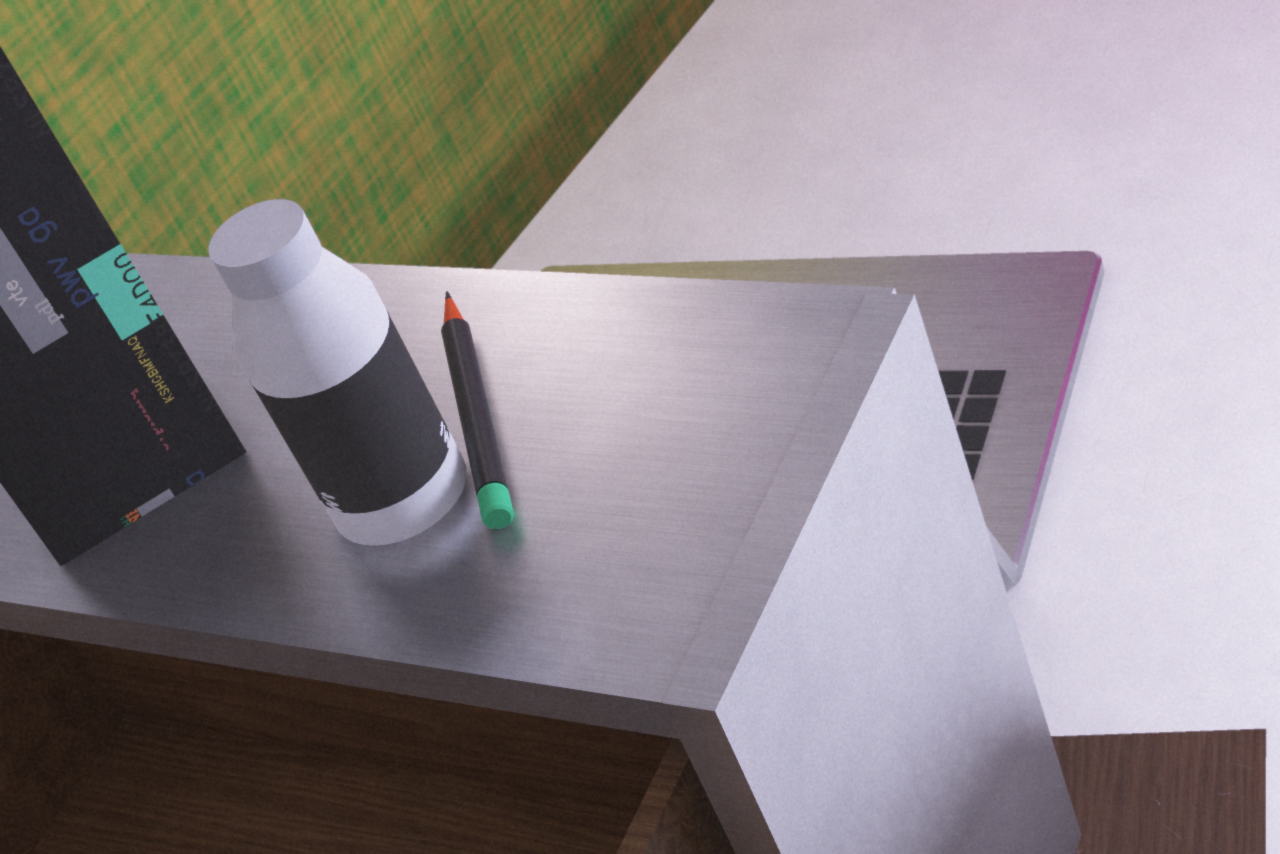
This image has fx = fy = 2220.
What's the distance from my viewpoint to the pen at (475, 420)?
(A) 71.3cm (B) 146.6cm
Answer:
(A) 71.3cm
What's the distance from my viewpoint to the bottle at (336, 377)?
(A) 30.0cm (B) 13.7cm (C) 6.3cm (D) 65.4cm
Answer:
(D) 65.4cm
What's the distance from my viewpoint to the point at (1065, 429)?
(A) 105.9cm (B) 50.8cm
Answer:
(A) 105.9cm
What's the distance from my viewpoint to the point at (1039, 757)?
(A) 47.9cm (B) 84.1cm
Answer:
(B) 84.1cm
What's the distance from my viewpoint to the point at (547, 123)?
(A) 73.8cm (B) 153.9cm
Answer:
(B) 153.9cm
